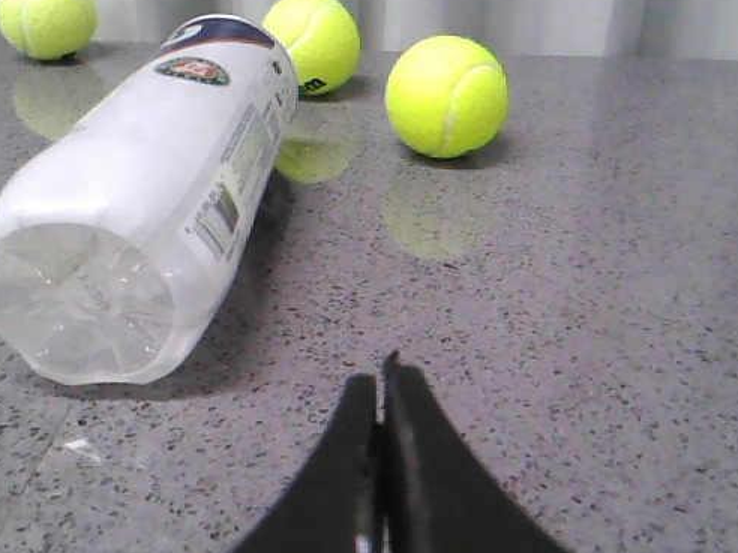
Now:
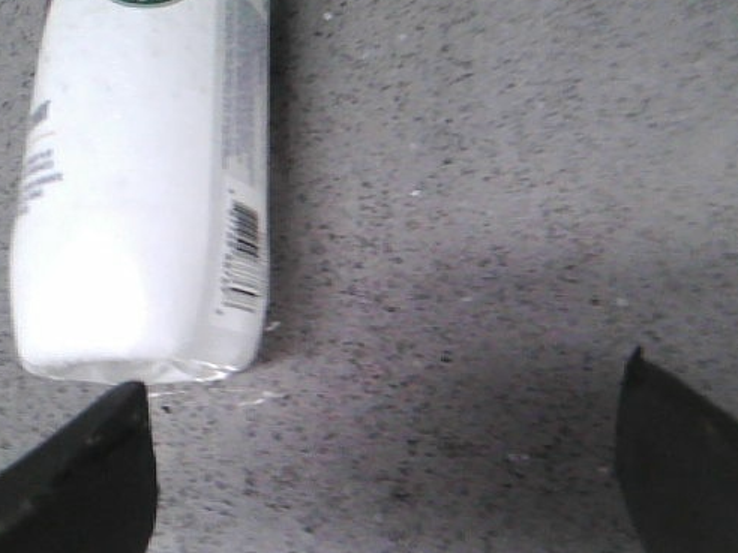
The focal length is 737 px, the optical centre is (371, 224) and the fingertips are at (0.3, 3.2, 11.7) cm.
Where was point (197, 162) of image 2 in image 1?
[201, 142]
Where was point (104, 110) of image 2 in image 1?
[138, 106]
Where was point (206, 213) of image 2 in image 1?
[199, 165]
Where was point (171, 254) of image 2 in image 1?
[162, 169]
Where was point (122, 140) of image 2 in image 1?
[146, 115]
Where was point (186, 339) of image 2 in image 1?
[153, 224]
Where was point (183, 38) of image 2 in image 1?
[210, 98]
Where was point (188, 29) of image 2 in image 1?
[215, 97]
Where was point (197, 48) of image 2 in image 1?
[219, 106]
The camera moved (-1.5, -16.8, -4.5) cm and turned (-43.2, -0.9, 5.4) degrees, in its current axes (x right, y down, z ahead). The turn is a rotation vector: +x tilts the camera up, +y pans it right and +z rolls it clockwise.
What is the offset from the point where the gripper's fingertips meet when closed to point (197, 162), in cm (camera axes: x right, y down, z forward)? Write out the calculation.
Same point in image 1: (201, 142)
Lens distortion: small
With the camera's turn undone = (201, 142) rotated by (43.2, 0.9, -5.4) degrees = (83, -604)
Disparity in y = -604 - 162 = -766 px
Pixels from centre = -604 - 224 = -828 px
Depth = (focal length * move down - pixels from centre * move ahead) / disparity = (737 * (-16.8) - (-828) * (-4.5)) / (-766) = (-12381.6 - 3726) / (-766) = -16107.6 / (-766) = 21.0 cm
Right of the camera = (x - centre x) * depth / focal length = (197 - 371) * 21.0 / 737 = -5.0 cm
Down from the camera = (y - centre y) * depth / focal length = (162 - 224) * 21.0 / 737 = -1.8 cm
Offset = (right, down, depth) - fingertips = (-5.0, -1.8, 21.0) - (0.3, 3.2, 11.7) = (-5.3, -5.0, 9.3) cm
If I closed now, would that point be between the fingertips? no
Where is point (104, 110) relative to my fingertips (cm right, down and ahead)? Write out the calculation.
Same point in image 1: (138, 106)
Lens distortion: small
With the camera's turn undone = (138, 106) rotated by (43.2, 0.9, -5.4) degrees = (-34, -676)
Disparity in y = -676 - 110 = -786 px
Pixels from centre = -676 - 224 = -900 px
Depth = (focal length * move down - pixels from centre * move ahead) / disparity = (737 * (-16.8) - (-900) * (-4.5)) / (-786) = (-12381.6 - 4050) / (-786) = -16431.6 / (-786) = 20.9 cm
Right of the camera = (x - centre x) * depth / focal length = (104 - 371) * 20.9 / 737 = -7.6 cm
Down from the camera = (y - centre y) * depth / focal length = (110 - 224) * 20.9 / 737 = -3.2 cm
Offset = (right, down, depth) - fingertips = (-7.6, -3.2, 20.9) - (0.3, 3.2, 11.7) = (-7.9, -6.4, 9.2) cm
If I closed now, would that point be between the fingertips? no
